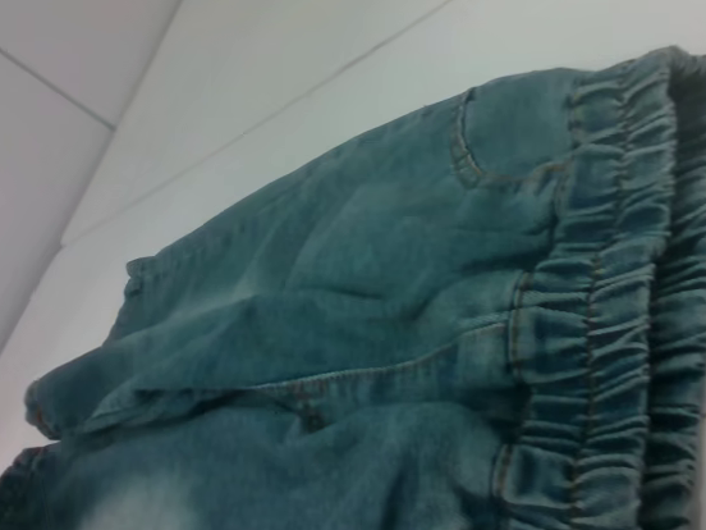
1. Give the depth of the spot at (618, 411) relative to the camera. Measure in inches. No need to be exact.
9 inches
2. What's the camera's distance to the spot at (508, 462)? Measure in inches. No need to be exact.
9 inches
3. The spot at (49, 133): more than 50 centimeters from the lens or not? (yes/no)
Yes
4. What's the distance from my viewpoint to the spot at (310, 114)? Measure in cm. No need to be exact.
57 centimeters
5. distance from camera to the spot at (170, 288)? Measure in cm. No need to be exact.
58 centimeters
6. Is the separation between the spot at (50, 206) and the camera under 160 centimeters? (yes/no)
Yes
